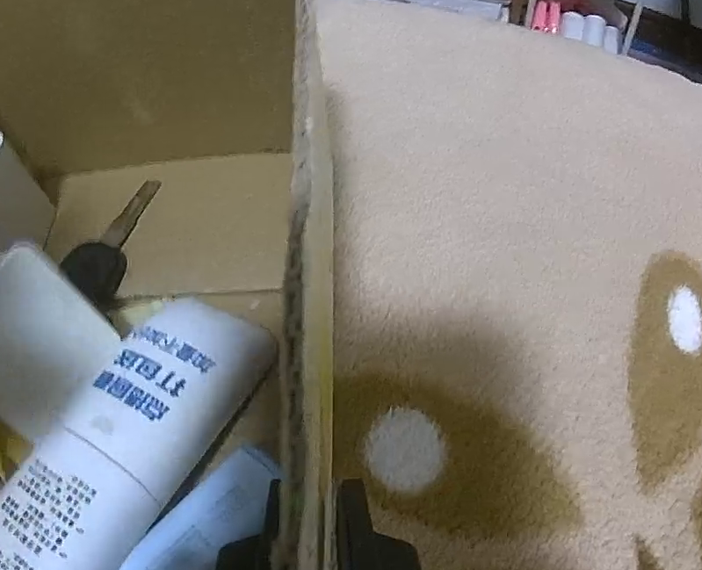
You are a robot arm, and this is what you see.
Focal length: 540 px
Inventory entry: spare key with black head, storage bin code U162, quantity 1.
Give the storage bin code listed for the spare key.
The storage bin code is U162.
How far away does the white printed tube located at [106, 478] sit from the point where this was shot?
11.9 cm
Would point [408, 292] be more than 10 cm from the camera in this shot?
Yep
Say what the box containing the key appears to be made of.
It appears to be made of corrugated cardboard.
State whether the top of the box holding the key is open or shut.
The top of the box is open.
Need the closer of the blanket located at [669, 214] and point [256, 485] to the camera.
Point [256, 485]
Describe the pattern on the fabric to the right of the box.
The fabric is beige with brown patches that have white spots in them.
